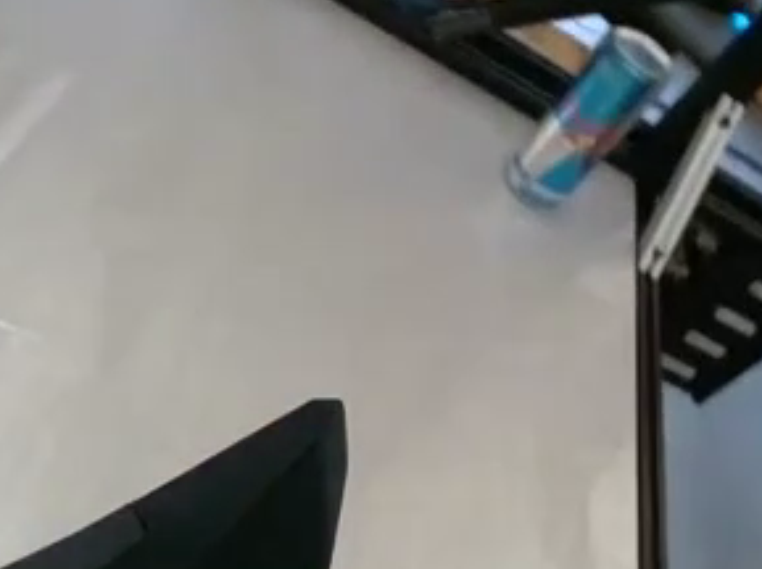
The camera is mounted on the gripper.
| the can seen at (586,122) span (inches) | 5.5 |
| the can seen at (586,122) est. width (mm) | 49 |
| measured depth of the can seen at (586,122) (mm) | 582 |
